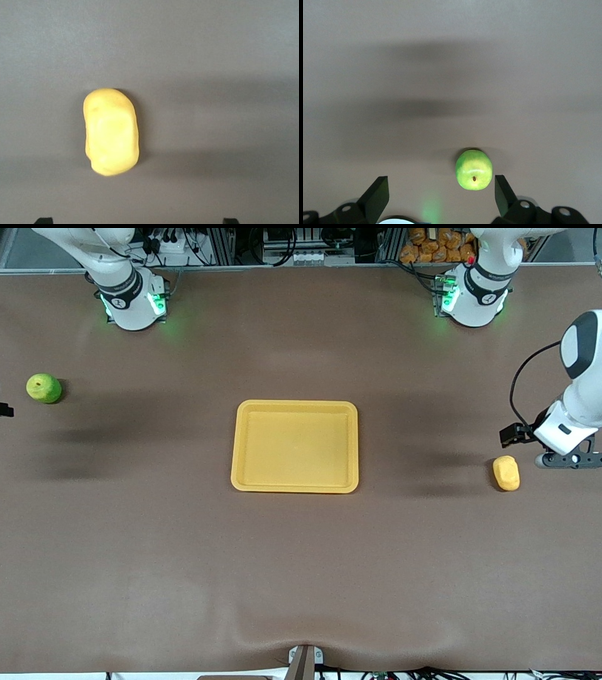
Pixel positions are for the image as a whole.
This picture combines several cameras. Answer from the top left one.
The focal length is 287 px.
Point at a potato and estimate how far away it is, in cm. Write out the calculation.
Location: (111, 132)
Opposite edges: (109, 88), (113, 175)
Apparent size = √((113 − 109)² + (175 − 88)²) = 87 px
Real size ≈ 8.6 cm
Depth = focal length × real size / apparent size = 287 × 8.6 / 87 = 28.4 cm
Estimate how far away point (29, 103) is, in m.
0.31
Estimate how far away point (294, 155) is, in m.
0.32
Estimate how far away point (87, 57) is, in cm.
29.9
